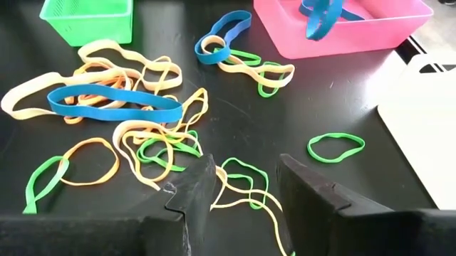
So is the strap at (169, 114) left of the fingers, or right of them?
Left
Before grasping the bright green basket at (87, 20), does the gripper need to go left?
Yes
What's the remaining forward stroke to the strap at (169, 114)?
15.7 cm
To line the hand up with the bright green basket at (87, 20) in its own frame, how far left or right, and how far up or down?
20.0 cm to the left / 8.0 cm up
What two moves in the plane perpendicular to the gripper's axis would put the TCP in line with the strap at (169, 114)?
7.6 cm to the left / 2.6 cm down
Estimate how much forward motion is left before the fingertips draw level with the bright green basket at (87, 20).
24.7 cm
